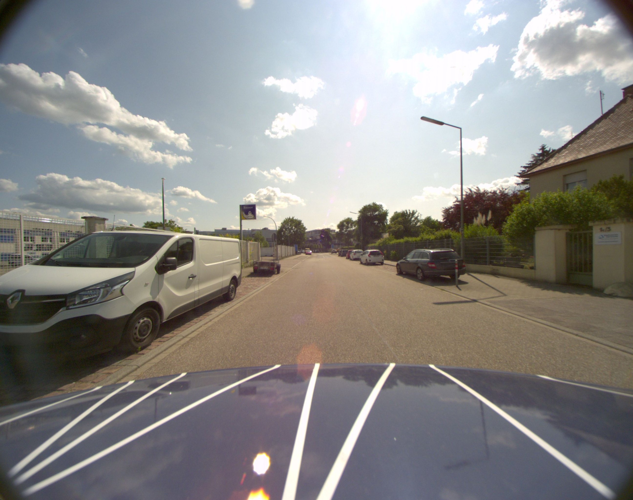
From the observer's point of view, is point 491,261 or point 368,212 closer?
point 491,261

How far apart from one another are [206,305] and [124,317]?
88.7 inches

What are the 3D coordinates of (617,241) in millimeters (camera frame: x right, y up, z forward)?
(8587, 313, 6355)

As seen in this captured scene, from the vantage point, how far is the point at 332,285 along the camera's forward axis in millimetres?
10086

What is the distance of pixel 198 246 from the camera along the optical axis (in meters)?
5.03

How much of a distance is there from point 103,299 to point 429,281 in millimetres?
11117

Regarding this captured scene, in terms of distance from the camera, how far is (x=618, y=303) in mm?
5993

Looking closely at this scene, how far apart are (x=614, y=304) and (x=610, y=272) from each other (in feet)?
4.01

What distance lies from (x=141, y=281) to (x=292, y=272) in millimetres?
14096

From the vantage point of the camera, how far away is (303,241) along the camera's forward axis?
240 feet

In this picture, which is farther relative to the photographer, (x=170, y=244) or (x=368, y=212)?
(x=368, y=212)

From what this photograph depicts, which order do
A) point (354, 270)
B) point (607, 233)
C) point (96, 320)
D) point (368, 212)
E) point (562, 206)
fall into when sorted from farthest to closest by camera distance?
1. point (368, 212)
2. point (354, 270)
3. point (562, 206)
4. point (607, 233)
5. point (96, 320)

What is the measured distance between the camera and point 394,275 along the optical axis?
13.3 meters

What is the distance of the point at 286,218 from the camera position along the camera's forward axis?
7553cm

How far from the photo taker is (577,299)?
6456 mm

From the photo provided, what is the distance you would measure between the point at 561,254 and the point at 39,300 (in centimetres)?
1333

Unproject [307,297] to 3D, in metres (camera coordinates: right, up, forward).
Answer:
(-0.36, -1.59, 7.81)

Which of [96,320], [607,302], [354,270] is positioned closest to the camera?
[96,320]

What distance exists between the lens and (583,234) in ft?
29.0

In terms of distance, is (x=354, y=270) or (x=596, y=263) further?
(x=354, y=270)

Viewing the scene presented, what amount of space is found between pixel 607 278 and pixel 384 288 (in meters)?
6.43

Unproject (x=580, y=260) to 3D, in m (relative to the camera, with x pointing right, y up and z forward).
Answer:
(9.89, -0.30, 8.38)

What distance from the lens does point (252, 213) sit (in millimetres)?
22134
